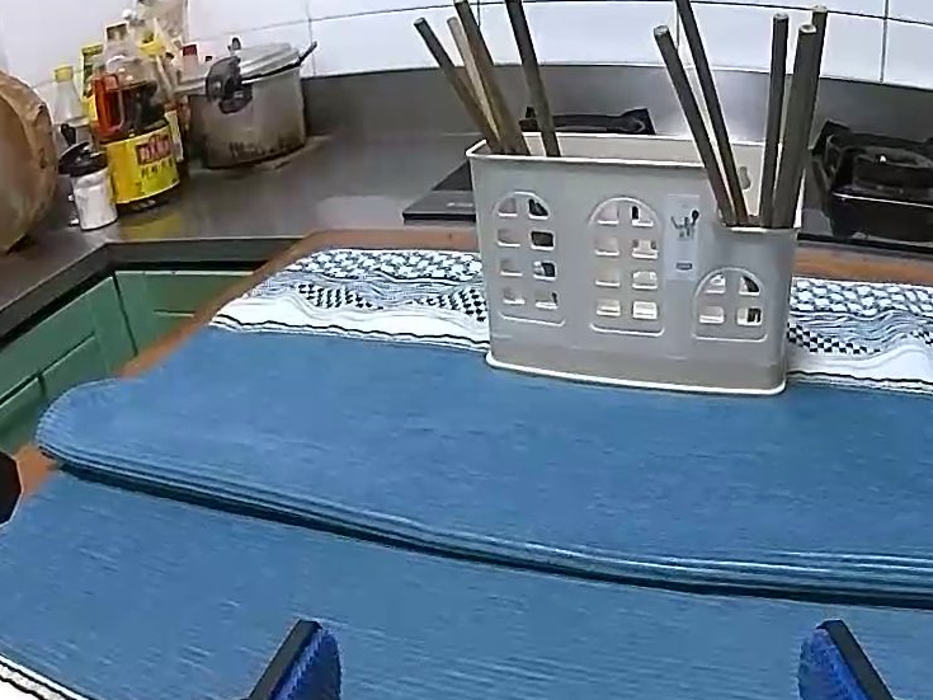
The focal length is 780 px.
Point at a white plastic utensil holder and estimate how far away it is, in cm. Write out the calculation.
Pixel: (612, 269)
Edges: (481, 255), (791, 269)
Size in the image = √((791 − 481)² + (269 − 255)²) = 310 px
Real size ≈ 18.6 cm
Distance = focal length × real size ÷ size in the image = 780 × 18.6 ÷ 310 = 46.8 cm
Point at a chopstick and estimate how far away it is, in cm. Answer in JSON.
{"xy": [675, 69], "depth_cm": 32.6}
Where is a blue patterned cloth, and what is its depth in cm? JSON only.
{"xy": [830, 493], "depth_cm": 38.4}
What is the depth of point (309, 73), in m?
1.271
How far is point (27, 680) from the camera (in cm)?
29.5
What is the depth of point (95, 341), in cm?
93.0
